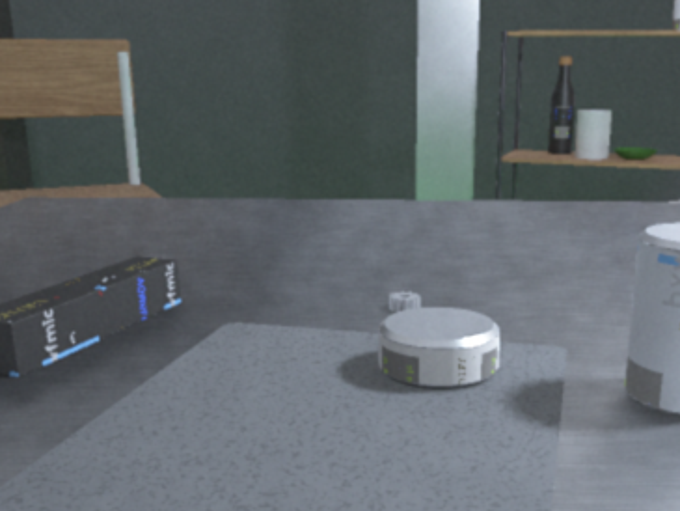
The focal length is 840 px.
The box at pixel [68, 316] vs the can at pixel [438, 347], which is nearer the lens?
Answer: the can
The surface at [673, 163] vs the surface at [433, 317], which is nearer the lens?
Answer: the surface at [433, 317]
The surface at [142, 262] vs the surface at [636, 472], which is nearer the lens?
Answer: the surface at [636, 472]
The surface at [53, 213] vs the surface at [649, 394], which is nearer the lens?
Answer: the surface at [649, 394]
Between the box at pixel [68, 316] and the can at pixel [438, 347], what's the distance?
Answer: 28.3cm
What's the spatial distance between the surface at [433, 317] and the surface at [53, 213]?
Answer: 79.8cm
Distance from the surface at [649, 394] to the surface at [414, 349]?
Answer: 15.3cm
